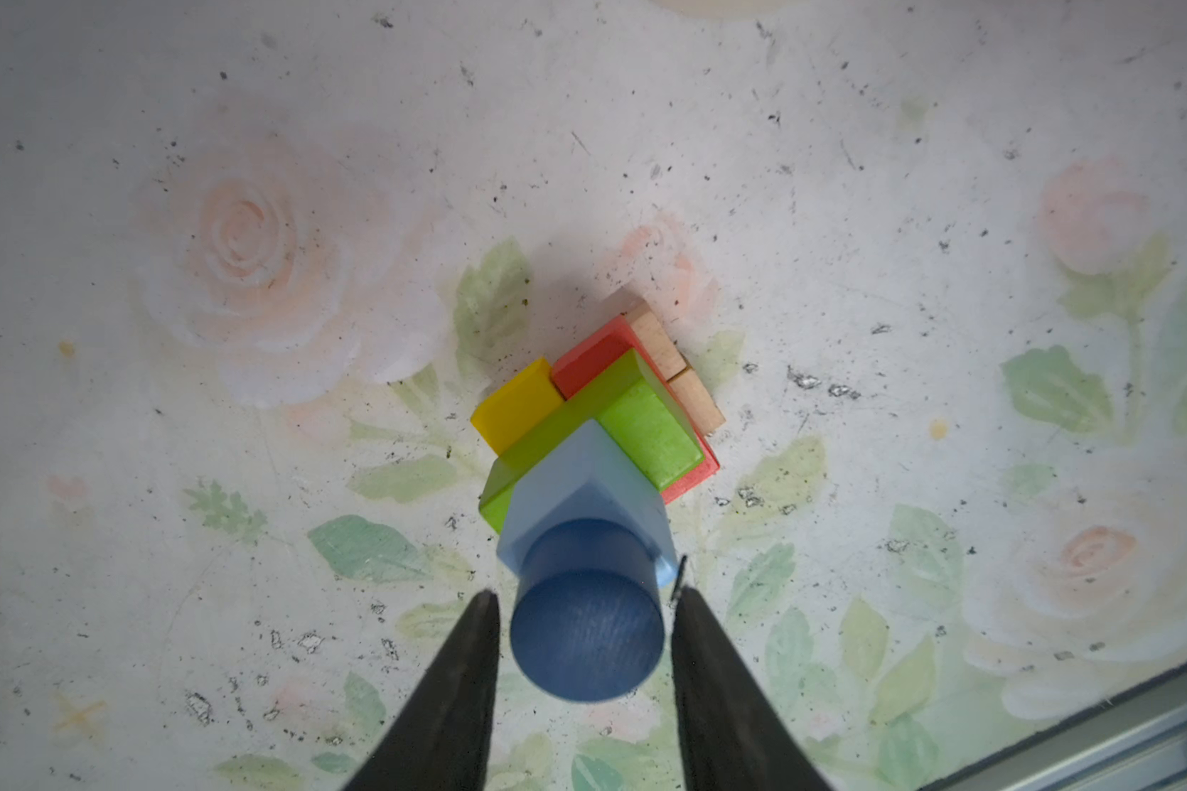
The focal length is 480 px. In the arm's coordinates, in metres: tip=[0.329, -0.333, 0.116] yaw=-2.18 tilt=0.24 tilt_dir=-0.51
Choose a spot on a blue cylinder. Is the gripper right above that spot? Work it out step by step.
Blue cylinder: at (588, 635)
Where the gripper would land: (583, 626)
Gap right in the picture ≈ 0.001 m
Gap up in the picture ≈ 0.001 m
Picture right, in the arm's axes = (cos(yaw), sin(yaw)) = (cos(-2.18), sin(-2.18)) = (-0.572, -0.820)
Picture up, in the arm's axes = (-sin(yaw), cos(yaw)) = (0.820, -0.572)
Move = gap right × picture right + gap up × picture up = 0.001 × (-0.572, -0.820) + 0.001 × (0.820, -0.572) = (0.000, -0.001) m
New position = tip + move = (0.329, -0.333) + (0.000, -0.001) = (0.329, -0.334) m
Distance to move = √(0.000² + (-0.001)²) = 0.001 m
Lined up (within 0.02 m)? 0.001 < 0.02, so yes
